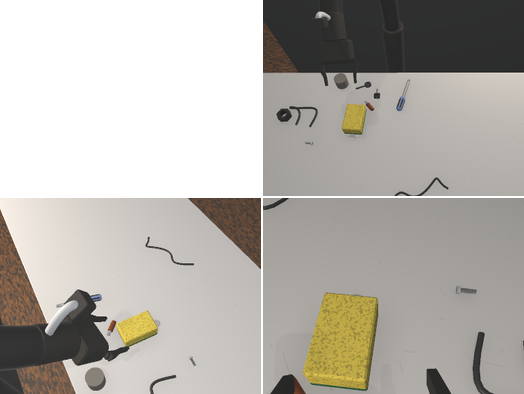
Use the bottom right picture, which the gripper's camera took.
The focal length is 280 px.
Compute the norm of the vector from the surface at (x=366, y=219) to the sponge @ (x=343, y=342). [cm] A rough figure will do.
It's about 21 centimeters.
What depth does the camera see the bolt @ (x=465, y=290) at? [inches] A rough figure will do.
It's about 13 inches away.
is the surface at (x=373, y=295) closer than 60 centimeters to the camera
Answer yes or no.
Yes
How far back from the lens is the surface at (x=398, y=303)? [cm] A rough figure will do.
Around 33 centimeters.
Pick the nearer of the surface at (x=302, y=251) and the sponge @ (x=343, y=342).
The sponge @ (x=343, y=342) is nearer.
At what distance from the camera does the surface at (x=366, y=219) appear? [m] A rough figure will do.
The surface at (x=366, y=219) sits about 0.41 meters away.
